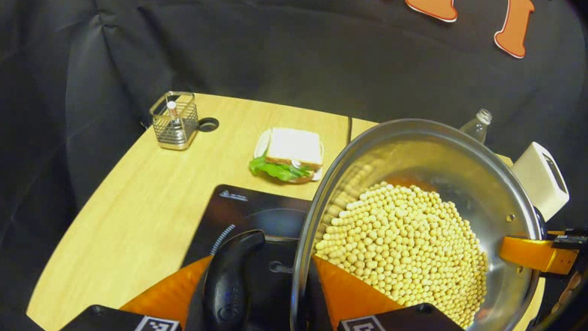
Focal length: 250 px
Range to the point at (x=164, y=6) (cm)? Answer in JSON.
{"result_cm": 46.1}
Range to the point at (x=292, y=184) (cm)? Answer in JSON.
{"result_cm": 43.2}
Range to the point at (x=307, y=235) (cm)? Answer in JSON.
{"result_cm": 11.8}
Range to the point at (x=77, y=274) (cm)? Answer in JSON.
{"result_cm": 21.9}
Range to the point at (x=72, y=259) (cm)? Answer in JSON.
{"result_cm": 23.4}
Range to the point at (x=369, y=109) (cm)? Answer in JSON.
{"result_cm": 67.0}
